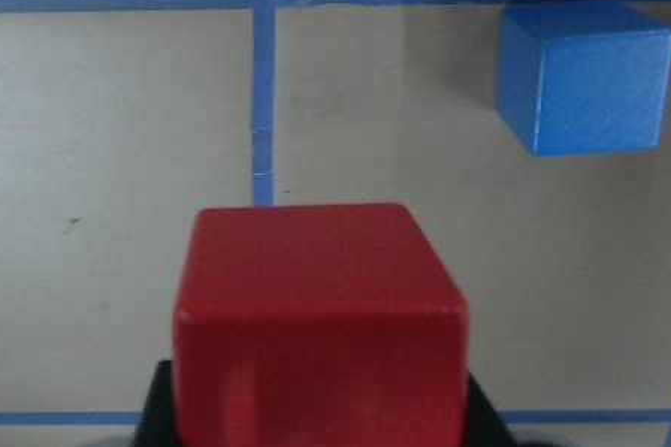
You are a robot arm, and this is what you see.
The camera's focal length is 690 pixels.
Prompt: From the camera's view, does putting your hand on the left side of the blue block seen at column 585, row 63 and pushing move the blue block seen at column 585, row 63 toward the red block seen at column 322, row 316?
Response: no

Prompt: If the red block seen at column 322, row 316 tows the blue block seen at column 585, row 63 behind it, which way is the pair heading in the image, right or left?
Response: left

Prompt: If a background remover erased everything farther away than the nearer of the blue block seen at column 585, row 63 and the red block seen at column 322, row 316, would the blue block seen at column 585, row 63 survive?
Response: no

